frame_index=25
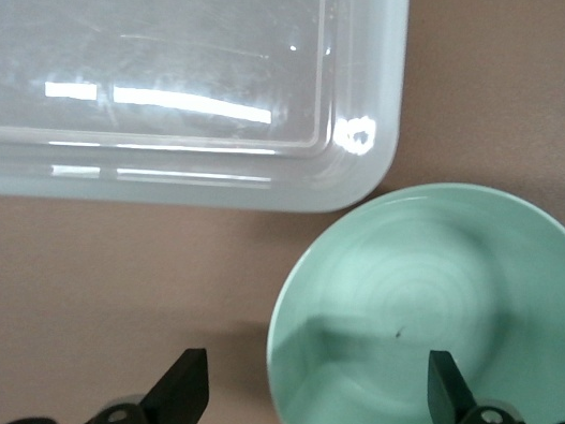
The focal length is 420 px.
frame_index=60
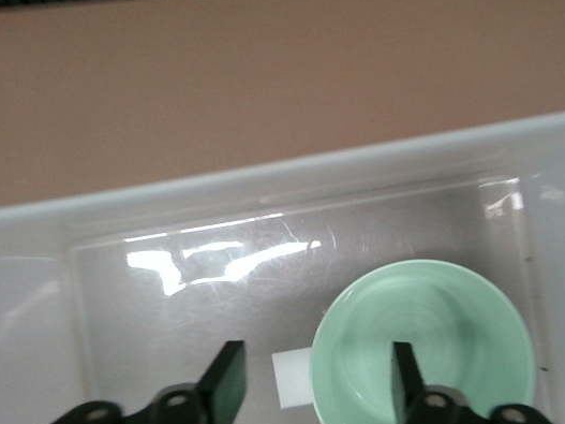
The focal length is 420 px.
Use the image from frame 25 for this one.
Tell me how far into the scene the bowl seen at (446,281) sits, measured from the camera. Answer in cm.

18.5 cm

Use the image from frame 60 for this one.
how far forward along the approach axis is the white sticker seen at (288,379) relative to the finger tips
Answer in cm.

9.6 cm

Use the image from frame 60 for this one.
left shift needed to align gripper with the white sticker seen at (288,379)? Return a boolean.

true

